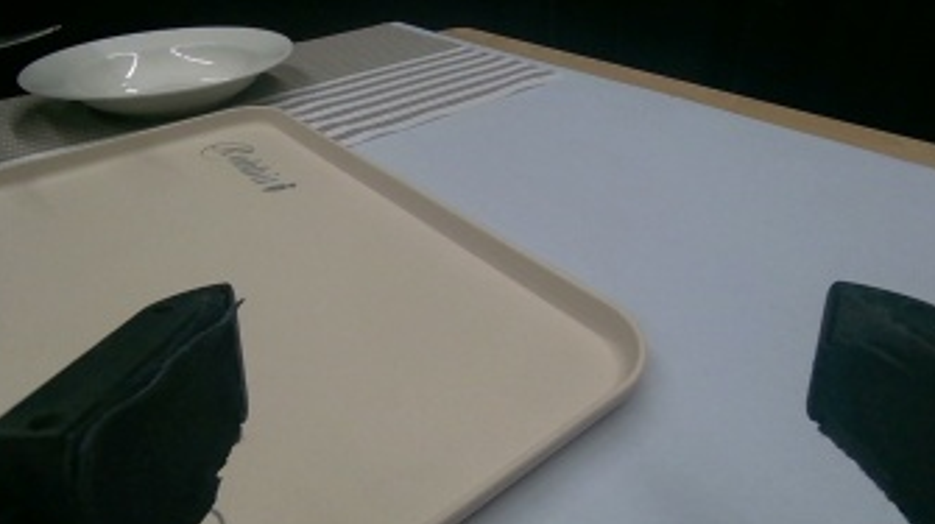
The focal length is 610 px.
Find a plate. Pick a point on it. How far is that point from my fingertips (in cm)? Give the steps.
Where the fingertips would meet: pixel (518, 299), depth ≈ 11.2 cm
Plate: pixel (143, 65), depth ≈ 56.3 cm
Ahead = object depth − fingertip depth = 56.3 − 11.2 = 45.1 cm
Right of the fingertips ≈ -31.4 cm
Down from the fingertips ≈ -19.2 cm
Total distance = √(ahead² + right² + down²) = √(45.1² + (-31.4)² + (-19.2)²) = 58.2 cm
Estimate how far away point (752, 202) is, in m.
0.352
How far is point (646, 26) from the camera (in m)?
1.390
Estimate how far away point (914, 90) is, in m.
1.424
